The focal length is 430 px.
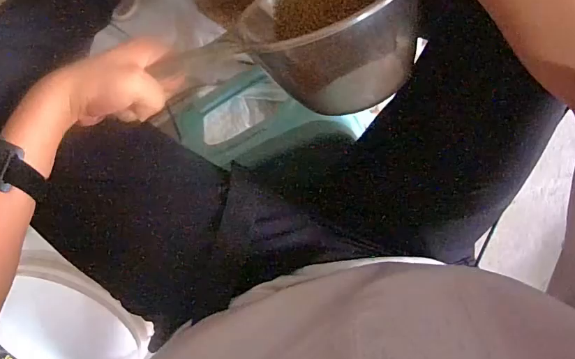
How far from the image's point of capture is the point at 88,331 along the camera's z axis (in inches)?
30.69

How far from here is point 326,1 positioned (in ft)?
1.292

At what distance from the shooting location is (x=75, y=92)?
0.923 feet

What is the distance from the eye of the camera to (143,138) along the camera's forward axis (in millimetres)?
423

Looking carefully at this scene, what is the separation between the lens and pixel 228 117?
82.1cm

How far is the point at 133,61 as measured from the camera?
0.313 metres
